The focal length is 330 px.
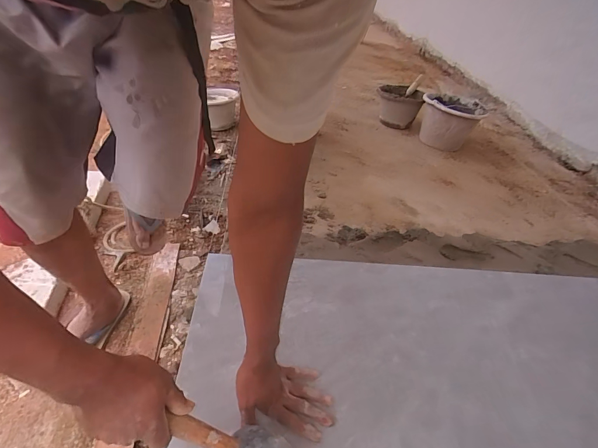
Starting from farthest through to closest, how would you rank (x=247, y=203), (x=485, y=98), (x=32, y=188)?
(x=485, y=98)
(x=32, y=188)
(x=247, y=203)

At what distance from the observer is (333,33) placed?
0.736 ft

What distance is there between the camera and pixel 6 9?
387mm

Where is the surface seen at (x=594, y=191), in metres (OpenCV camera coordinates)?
(1.145, -0.125, 1.266)

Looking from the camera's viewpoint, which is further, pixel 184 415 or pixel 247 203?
pixel 184 415

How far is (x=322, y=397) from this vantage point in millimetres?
529

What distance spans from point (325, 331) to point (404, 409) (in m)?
0.181

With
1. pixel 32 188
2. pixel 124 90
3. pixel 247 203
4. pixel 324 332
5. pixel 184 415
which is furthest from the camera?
pixel 324 332

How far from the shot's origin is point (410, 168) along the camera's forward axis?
1.406 meters

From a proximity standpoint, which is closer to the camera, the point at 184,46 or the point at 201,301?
the point at 184,46

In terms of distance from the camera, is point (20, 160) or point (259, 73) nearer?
point (259, 73)

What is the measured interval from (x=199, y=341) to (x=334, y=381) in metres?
0.247

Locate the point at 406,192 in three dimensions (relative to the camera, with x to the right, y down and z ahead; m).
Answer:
(0.418, -0.124, 1.278)

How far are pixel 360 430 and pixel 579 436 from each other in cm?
40.8

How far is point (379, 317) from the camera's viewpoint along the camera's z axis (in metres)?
0.659

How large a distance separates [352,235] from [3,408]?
2.841 ft

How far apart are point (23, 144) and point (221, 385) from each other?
46.6 cm

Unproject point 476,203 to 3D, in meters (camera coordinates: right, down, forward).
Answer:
(0.611, -0.069, 1.128)

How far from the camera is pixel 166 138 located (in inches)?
17.37

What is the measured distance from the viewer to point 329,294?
2.300ft

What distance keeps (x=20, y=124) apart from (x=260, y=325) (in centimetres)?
42.8

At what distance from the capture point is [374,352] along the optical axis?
0.608 m

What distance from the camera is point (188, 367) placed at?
55.2 cm
